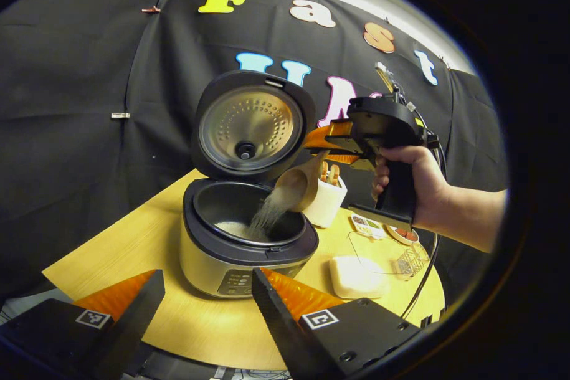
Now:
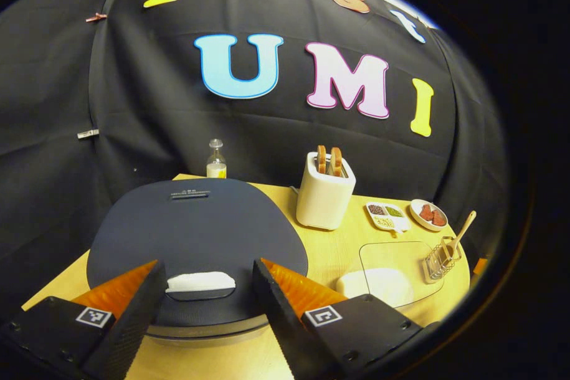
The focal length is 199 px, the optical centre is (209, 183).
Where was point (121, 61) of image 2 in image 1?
[165, 57]
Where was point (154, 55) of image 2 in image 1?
[198, 59]
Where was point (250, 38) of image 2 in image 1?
[283, 63]
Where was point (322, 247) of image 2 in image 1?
hidden
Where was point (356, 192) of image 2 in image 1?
[344, 202]
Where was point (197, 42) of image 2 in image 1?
[239, 57]
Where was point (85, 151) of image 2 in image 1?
[114, 131]
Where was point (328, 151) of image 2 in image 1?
[329, 166]
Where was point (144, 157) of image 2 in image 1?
[166, 147]
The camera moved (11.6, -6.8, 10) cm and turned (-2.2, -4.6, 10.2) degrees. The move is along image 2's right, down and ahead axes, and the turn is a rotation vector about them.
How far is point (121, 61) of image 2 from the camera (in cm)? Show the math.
Match in image 1: (165, 57)
Lens distortion: too large to triangulate
Estimated depth ≈ 65.1 cm
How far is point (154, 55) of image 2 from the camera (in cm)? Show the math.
Match in image 1: (198, 59)
Lens distortion: too large to triangulate
Estimated depth ≈ 62.8 cm
